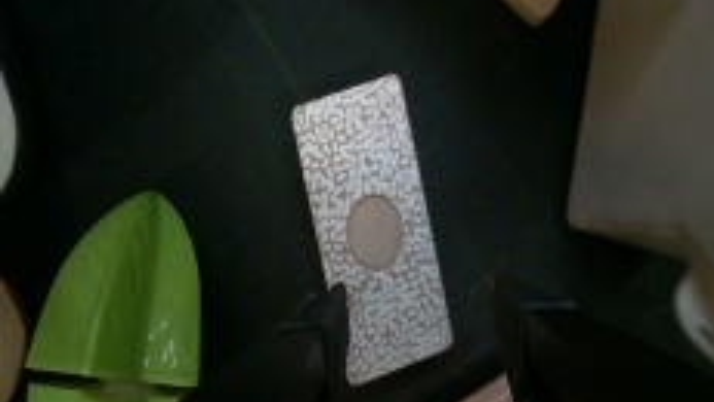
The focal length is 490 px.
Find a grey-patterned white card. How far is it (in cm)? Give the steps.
Location: (372, 236)
Endpoints: (318, 242), (424, 219)
Apparent span = sqrt((424 - 318)**2 + (242 - 219)**2) = 108 px
True span ~ 3.4 cm
Depth = focal length * true span / apparent span = 490 * 3.4 / 108 = 15.4 cm
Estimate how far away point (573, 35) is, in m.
0.187
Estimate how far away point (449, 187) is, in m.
0.180
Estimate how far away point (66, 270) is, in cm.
13.6
